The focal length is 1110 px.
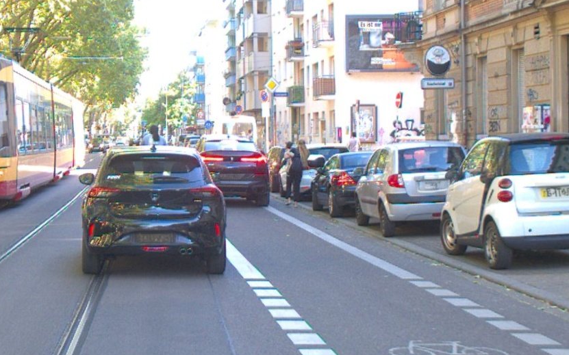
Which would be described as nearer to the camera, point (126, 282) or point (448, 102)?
point (126, 282)

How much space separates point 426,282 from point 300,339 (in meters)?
4.02

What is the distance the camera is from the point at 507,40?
31.8 metres

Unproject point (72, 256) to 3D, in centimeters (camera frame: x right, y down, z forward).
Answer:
(-283, 102, 1466)

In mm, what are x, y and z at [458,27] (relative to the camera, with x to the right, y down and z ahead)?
(5489, -4557, 35723)

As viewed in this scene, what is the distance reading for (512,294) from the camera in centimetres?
1168

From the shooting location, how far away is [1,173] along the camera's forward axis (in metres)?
23.6

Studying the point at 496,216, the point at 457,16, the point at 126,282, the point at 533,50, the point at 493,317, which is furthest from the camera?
the point at 457,16

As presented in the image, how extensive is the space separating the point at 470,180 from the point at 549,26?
14928mm

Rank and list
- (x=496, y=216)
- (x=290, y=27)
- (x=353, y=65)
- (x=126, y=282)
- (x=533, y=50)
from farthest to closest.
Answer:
(x=290, y=27), (x=353, y=65), (x=533, y=50), (x=496, y=216), (x=126, y=282)

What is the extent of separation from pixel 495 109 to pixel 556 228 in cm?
1995

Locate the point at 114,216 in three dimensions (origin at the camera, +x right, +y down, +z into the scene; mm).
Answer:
(-1875, 418, 12150)

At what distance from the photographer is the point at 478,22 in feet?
110

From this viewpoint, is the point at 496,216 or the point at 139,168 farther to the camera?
the point at 496,216

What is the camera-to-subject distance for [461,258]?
48.4 ft

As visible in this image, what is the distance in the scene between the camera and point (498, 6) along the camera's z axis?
3251 centimetres

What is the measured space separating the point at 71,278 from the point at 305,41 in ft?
188

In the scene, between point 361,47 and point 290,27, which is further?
point 290,27

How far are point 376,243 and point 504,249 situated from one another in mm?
4124

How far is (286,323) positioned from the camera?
373 inches

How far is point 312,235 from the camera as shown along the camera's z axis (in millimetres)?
18797

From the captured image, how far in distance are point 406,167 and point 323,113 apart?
4475cm

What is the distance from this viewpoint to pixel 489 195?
45.6 feet
